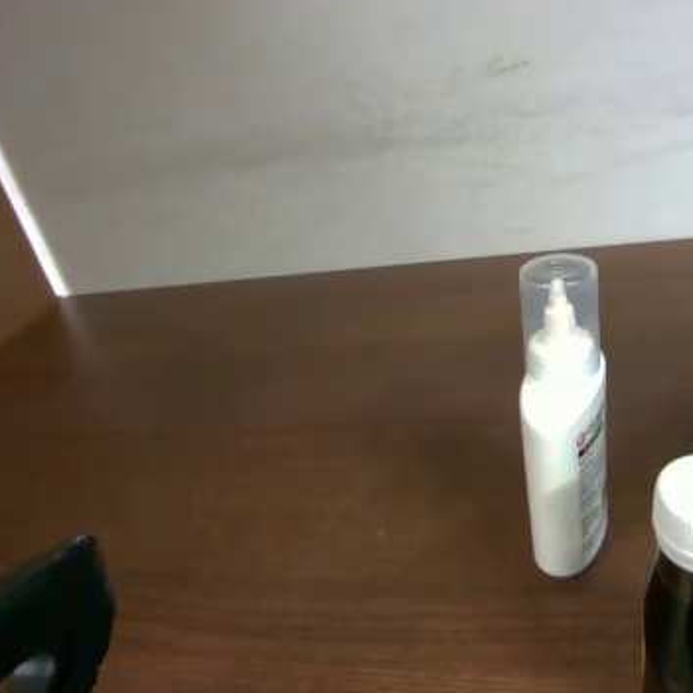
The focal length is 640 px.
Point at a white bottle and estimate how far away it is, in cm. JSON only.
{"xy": [563, 447], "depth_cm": 25.1}
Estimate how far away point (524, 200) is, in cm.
61.3
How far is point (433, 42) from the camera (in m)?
0.551
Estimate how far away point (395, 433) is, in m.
0.413
